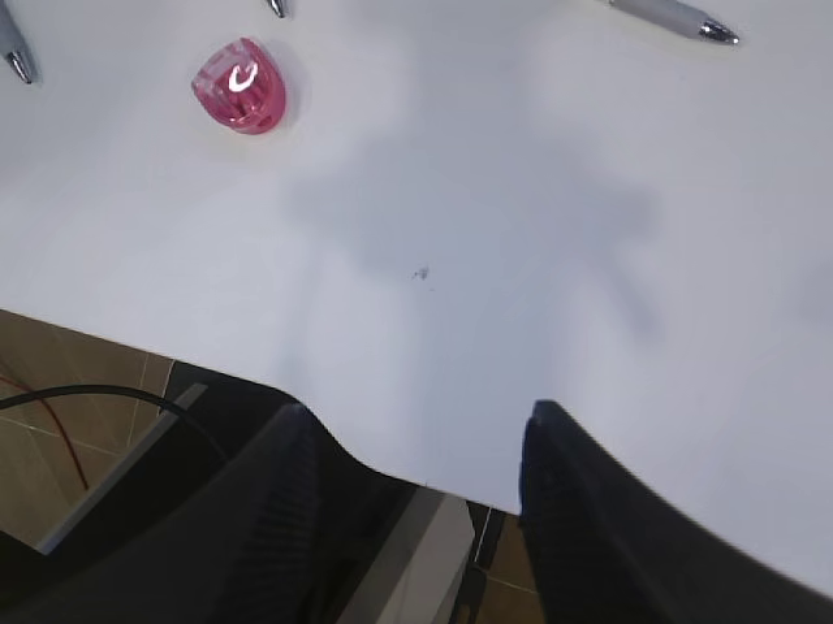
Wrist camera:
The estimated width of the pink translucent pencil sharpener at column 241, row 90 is 37 millimeters.
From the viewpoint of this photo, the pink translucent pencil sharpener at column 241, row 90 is 295 millimeters away.
